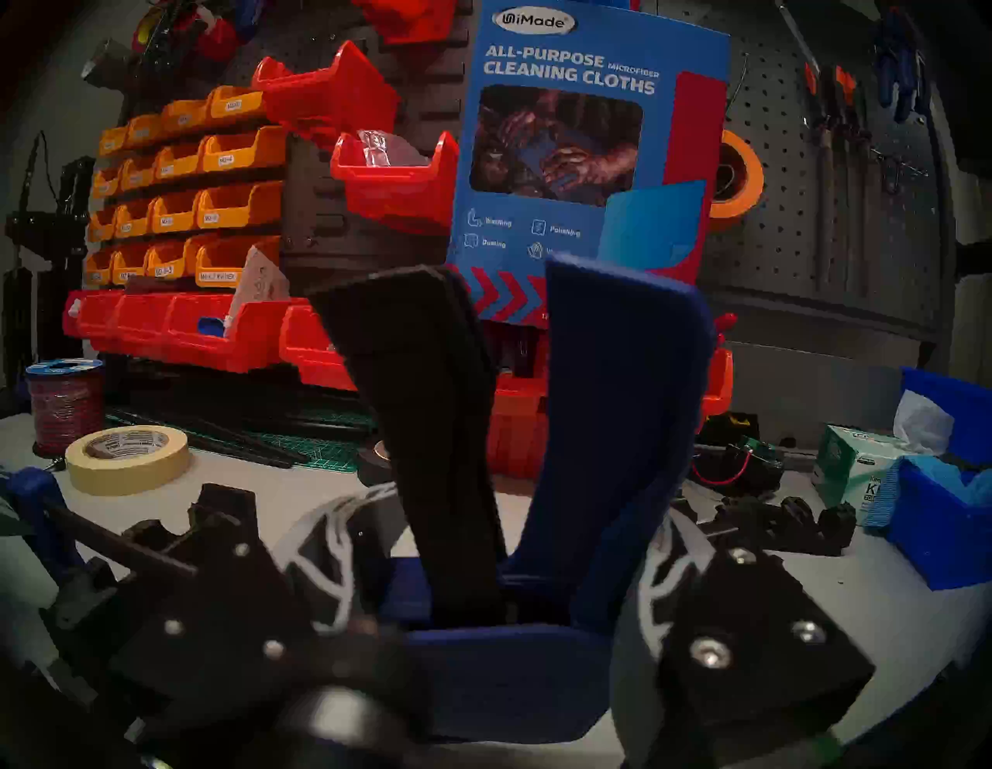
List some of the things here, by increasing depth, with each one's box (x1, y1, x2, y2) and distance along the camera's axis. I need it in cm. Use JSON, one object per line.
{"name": "black plastic part", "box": [311, 267, 506, 627], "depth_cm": 7.0}
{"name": "black plastic part", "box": [699, 497, 855, 557], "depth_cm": 26.5}
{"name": "red plastic bin", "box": [331, 132, 459, 234], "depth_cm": 32.7}
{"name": "red plastic bin", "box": [252, 41, 399, 150], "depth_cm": 34.3}
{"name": "red plastic bin", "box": [279, 303, 356, 391], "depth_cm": 34.9}
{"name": "orange tape roll", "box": [708, 130, 764, 232], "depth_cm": 36.4}
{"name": "red plastic bin", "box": [163, 293, 292, 373], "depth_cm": 36.5}
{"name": "red plastic bin", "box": [353, 0, 456, 45], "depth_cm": 37.3}
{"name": "red plastic bin", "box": [105, 293, 177, 360], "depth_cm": 38.4}
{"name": "green cutting mat", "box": [250, 433, 358, 472], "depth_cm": 38.5}
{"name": "orange plastic bin", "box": [202, 126, 287, 172], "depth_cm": 42.9}
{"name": "orange plastic bin", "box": [197, 181, 283, 228], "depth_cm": 47.1}

